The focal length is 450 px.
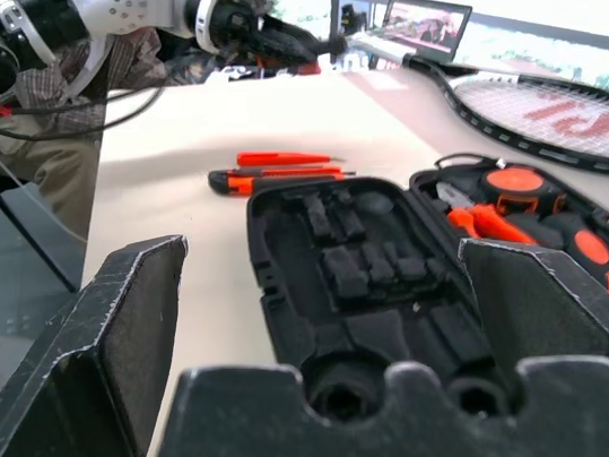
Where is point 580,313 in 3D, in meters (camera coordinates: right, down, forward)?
(0.039, 0.012, 0.064)

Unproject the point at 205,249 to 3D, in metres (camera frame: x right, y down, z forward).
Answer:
(-0.083, 0.017, 0.372)

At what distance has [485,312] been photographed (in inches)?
3.67

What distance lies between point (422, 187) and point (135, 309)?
38.0 cm

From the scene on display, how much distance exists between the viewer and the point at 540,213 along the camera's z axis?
38.0cm

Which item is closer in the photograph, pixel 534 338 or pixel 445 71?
pixel 534 338

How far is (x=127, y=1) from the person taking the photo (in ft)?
1.327

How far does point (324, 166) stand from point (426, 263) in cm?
18.5

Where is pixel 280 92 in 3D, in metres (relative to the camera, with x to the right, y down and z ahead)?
(-0.037, -0.214, 0.708)

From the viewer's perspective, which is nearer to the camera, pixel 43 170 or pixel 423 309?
pixel 423 309

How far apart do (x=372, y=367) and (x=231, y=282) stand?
132 millimetres

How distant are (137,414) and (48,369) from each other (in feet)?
0.055

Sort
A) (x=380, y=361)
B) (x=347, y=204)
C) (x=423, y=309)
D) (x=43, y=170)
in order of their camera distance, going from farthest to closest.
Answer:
(x=43, y=170) → (x=347, y=204) → (x=423, y=309) → (x=380, y=361)

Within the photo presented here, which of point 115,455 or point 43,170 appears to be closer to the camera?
point 115,455

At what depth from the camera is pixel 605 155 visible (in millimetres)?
478

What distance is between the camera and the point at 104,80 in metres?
0.927

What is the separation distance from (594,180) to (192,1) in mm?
449

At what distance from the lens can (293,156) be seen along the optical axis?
49.3 cm

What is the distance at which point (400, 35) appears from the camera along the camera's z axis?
1084 millimetres

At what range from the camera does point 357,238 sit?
366 millimetres

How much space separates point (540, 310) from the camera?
72 mm

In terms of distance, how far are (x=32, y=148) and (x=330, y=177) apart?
0.745 meters

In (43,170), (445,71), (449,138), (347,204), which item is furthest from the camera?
(43,170)
